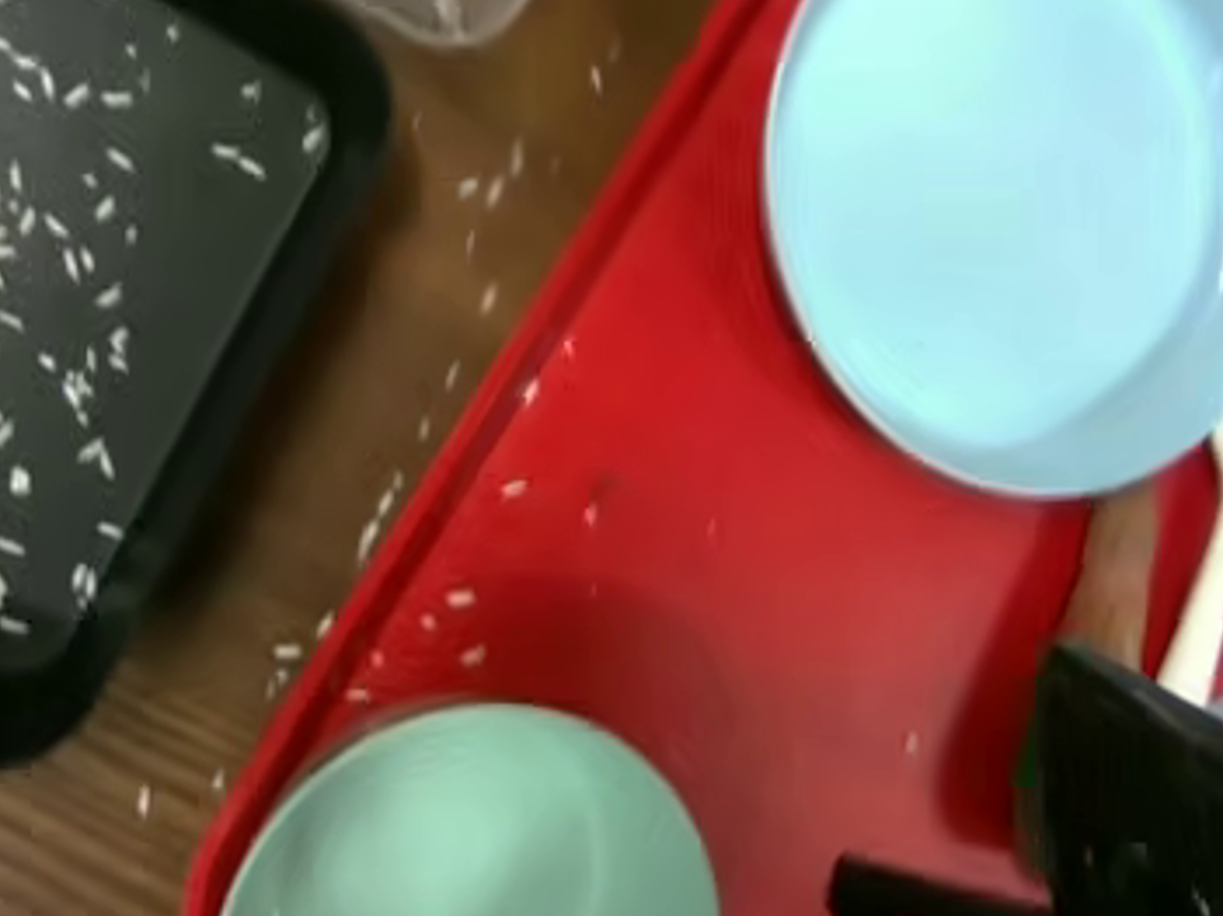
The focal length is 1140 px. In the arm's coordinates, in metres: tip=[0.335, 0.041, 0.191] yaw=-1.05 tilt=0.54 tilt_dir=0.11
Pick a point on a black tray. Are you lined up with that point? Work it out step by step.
Black tray: pixel (224, 419)
Going straight down, the gripper lands at: (294, 456)
Offset right in the image ≈ -0.017 m
Offset up in the image ≈ 0.010 m
Image right, in the arm's axes = (cos(yaw), sin(yaw)) = (cos(-1.05), sin(-1.05)) = (0.498, -0.867)
Image up, in the arm's axes = (-sin(yaw), cos(yaw)) = (0.867, 0.498)
Move = offset right * image right + offset up * image up = -0.017 * (0.498, -0.867) + 0.010 * (0.867, 0.498) = (0.000, 0.020) m
Target = tip + move = (0.335, 0.041) + (0.000, 0.020) = (0.335, 0.061) m
Distance to move = sqrt(0.000^2 + 0.020^2) = 0.02000 m
Lined up (within 0.02 m)? 0.02000 >= 0.02, so no
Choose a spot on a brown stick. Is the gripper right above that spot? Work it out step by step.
Brown stick: pixel (1106, 586)
Going straight down, the gripper lands at: (294, 456)
Offset right in the image ≈ 0.237 m
Offset up in the image ≈ -0.040 m
Image right, in the arm's axes = (cos(yaw), sin(yaw)) = (cos(-1.05), sin(-1.05)) = (0.498, -0.867)
Image up, in the arm's axes = (-sin(yaw), cos(yaw)) = (0.867, 0.498)
Move = offset right * image right + offset up * image up = 0.237 * (0.498, -0.867) + (-0.040) * (0.867, 0.498) = (0.083, -0.225) m
Target = tip + move = (0.335, 0.041) + (0.083, -0.225) = (0.418, -0.184) m
Distance to move = sqrt(0.083^2 + (-0.225)^2) = 0.240 m
Lined up (within 0.02 m)? 0.240 >= 0.02, so no
